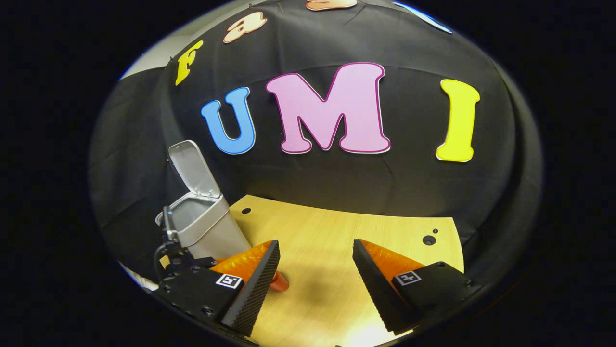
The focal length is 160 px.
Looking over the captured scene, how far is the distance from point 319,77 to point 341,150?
0.884 ft

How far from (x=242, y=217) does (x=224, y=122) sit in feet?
1.760

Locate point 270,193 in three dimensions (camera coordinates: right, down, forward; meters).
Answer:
(-0.197, 0.097, 0.777)

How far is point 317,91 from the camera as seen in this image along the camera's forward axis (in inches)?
15.39

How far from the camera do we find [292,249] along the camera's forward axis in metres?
0.514

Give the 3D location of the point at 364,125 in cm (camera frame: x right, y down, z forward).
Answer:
(16.1, -17.1, 40.7)

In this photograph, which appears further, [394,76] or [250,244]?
[250,244]

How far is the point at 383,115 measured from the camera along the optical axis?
0.369m

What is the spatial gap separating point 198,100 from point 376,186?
0.949 m

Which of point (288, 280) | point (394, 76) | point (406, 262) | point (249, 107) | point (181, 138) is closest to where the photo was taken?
point (406, 262)

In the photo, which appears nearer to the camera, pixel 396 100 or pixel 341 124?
pixel 396 100

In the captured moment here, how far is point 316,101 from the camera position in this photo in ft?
1.347

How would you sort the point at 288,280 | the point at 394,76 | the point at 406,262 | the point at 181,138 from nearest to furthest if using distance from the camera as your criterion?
the point at 406,262
the point at 394,76
the point at 288,280
the point at 181,138

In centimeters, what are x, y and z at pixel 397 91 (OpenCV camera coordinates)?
(24.1, -26.6, 30.8)

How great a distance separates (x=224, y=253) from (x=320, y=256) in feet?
1.049

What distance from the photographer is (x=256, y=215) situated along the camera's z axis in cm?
73.0

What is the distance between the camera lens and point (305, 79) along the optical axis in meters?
0.376

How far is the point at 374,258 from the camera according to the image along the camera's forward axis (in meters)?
0.099

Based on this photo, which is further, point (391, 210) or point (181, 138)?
point (181, 138)

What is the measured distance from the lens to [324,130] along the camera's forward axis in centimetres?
46.4

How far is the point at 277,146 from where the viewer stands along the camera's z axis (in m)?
0.568

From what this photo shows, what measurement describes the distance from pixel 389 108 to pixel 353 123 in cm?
11.9
